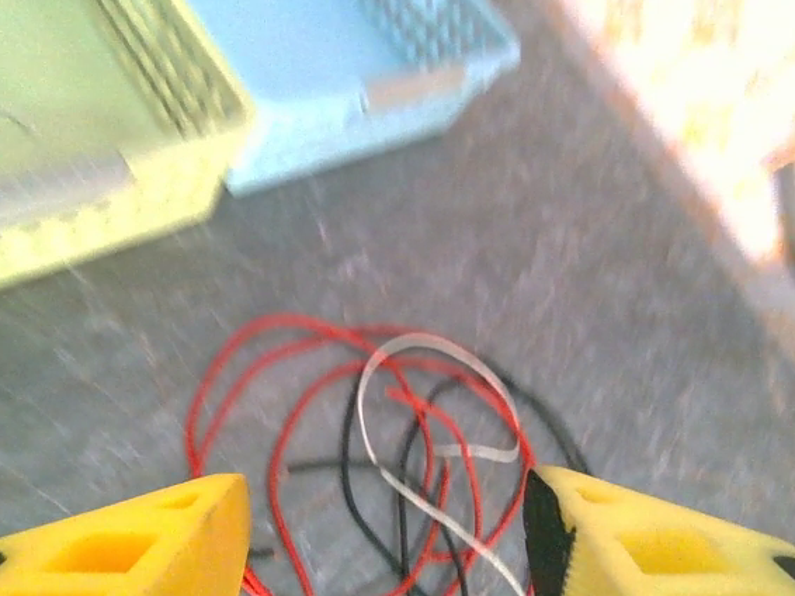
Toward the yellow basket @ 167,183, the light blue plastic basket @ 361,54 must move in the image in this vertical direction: down.
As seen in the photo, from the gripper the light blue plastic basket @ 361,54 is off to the left.
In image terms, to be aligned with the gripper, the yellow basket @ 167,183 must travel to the right.
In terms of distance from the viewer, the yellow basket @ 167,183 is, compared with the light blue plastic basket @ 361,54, closer.
